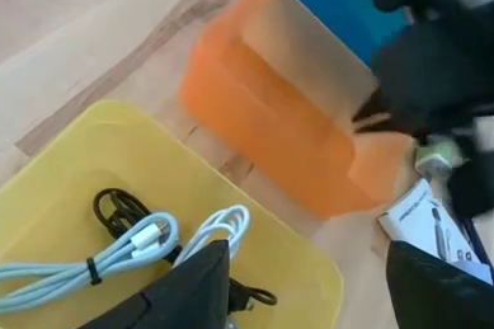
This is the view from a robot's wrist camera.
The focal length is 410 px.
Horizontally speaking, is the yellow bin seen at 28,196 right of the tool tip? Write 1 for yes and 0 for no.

0

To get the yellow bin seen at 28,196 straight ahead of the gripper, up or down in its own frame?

In the end effector's frame, the vertical direction toward the yellow bin seen at 28,196 is down.

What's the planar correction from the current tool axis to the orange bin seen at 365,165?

The in-plane displacement from the gripper axis to the orange bin seen at 365,165 amounts to 7.9 centimetres right and 6.3 centimetres down.

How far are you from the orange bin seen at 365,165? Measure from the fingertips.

About 30.8 centimetres from the orange bin seen at 365,165.

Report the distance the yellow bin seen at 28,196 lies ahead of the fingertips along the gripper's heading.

The yellow bin seen at 28,196 is 10.7 centimetres ahead.

